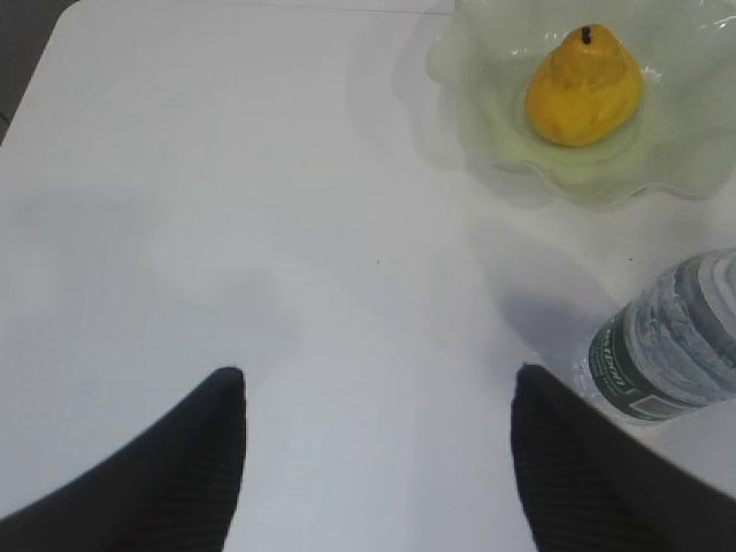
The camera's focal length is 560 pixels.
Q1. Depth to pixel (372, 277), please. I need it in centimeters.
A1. 36.9

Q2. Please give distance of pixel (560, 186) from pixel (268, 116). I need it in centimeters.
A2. 21.7

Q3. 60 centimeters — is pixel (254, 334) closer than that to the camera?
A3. Yes.

